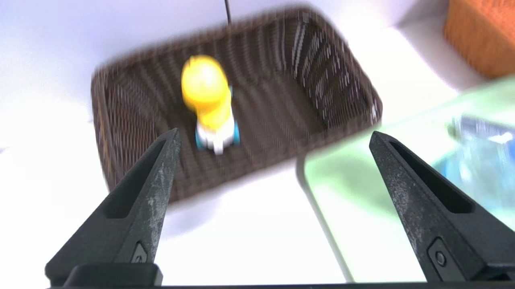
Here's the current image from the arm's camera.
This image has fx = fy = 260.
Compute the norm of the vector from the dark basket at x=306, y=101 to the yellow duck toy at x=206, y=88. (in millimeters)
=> Best guess: 171 millimeters.
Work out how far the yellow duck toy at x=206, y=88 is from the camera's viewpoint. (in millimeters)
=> About 271 millimeters from the camera.
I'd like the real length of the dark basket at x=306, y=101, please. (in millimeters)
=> I'd say 302 millimeters.
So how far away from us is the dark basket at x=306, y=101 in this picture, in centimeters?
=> The depth is 38.6 centimeters.
